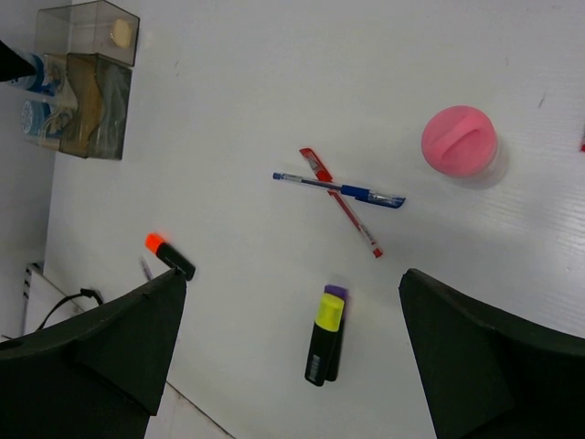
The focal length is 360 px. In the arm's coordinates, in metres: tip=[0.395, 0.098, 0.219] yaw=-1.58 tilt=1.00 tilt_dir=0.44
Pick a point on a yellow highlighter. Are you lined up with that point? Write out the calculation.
Yellow highlighter: pixel (325, 338)
Spot straight below the gripper: (430, 246)
Offset right in the image ≈ -0.099 m
Offset up in the image ≈ -0.098 m
Image right, in the arm's axes = (cos(yaw), sin(yaw)) = (cos(-1.58), sin(-1.58)) = (-0.009, -1.000)
Image up, in the arm's axes = (-sin(yaw), cos(yaw)) = (1.000, -0.009)
Move = offset right × image right + offset up × image up = -0.099 × (-0.009, -1.000) + (-0.098) × (1.000, -0.009) = (-0.097, 0.100) m
Target = tip + move = (0.395, 0.098) + (-0.097, 0.100) = (0.298, 0.198) m
Length of the move = √((-0.097)² + 0.100²) = 0.139 m
Lined up (within 0.02 m)? 0.139 ≥ 0.02, so no
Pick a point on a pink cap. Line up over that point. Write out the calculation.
Pink cap: pixel (460, 139)
Spot straight below the gripper: (430, 246)
Offset right in the image ≈ 0.048 m
Offset up in the image ≈ 0.070 m
Image right, in the arm's axes = (cos(yaw), sin(yaw)) = (cos(-1.58), sin(-1.58)) = (-0.009, -1.000)
Image up, in the arm's axes = (-sin(yaw), cos(yaw)) = (1.000, -0.009)
Move = offset right × image right + offset up × image up = 0.048 × (-0.009, -1.000) + 0.070 × (1.000, -0.009) = (0.070, -0.049) m
Target = tip + move = (0.395, 0.098) + (0.070, -0.049) = (0.465, 0.049) m
Length of the move = √(0.070² + (-0.049)²) = 0.085 m
Lined up before the move (within 0.02 m)? 0.085 ≥ 0.02, so no
